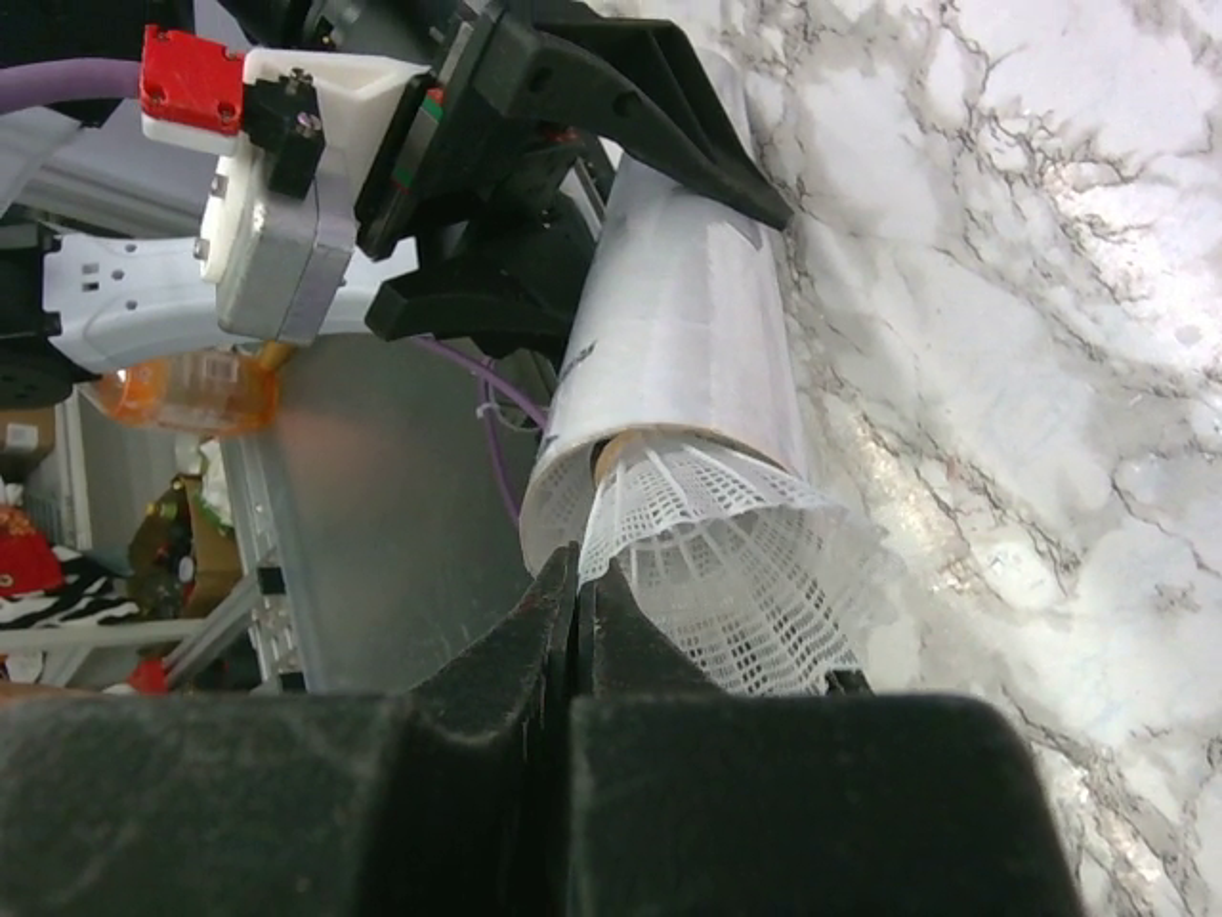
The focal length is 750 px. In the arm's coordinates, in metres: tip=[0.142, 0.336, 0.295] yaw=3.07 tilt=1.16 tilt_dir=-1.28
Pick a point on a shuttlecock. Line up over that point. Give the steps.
Shuttlecock: pixel (736, 554)
Spot straight below the gripper: (653, 563)
Error right in the picture ≈ 0.015 m
Error up in the picture ≈ 0.001 m
Picture right, in the arm's axes = (cos(yaw), sin(yaw)) = (cos(3.07), sin(3.07)) = (-0.997, 0.072)
Picture up, in the arm's axes = (-sin(yaw), cos(yaw)) = (-0.072, -0.997)
Move = error right * picture right + error up * picture up = 0.015 * (-0.997, 0.072) + 0.001 * (-0.072, -0.997) = (-0.015, 0.000) m
Goal = tip + move = (0.142, 0.336) + (-0.015, 0.000) = (0.127, 0.336) m
Distance to move = sqrt((-0.015)^2 + 0.000^2) = 0.015 m
Lined up before moving (within 0.02 m)? 0.015 < 0.02, so yes
